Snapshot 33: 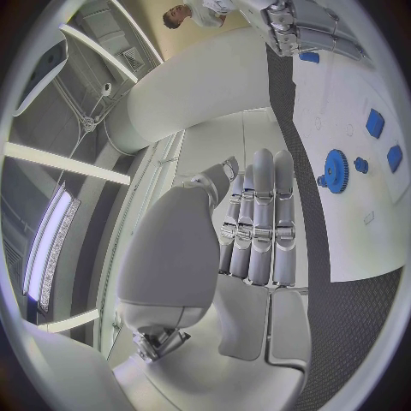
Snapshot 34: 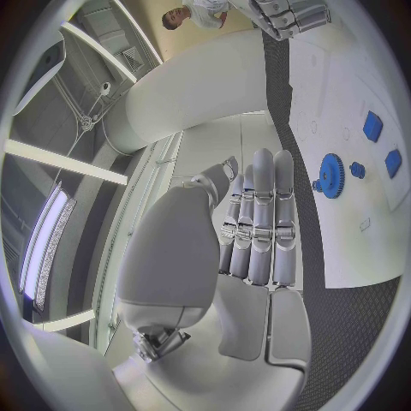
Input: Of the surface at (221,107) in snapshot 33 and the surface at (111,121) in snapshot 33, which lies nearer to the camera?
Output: The surface at (221,107) in snapshot 33
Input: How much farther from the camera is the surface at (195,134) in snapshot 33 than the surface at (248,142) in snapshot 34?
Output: 30.5cm
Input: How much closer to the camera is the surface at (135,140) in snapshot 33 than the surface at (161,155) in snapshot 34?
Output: 57.6cm
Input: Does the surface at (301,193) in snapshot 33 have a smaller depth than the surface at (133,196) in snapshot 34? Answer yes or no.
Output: Yes
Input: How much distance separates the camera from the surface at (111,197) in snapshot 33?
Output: 125.5cm
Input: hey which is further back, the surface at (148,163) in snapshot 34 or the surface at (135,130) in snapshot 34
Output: The surface at (148,163) in snapshot 34
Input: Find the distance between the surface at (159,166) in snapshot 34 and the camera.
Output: 179.9cm
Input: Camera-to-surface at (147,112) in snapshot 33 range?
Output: 96.9cm
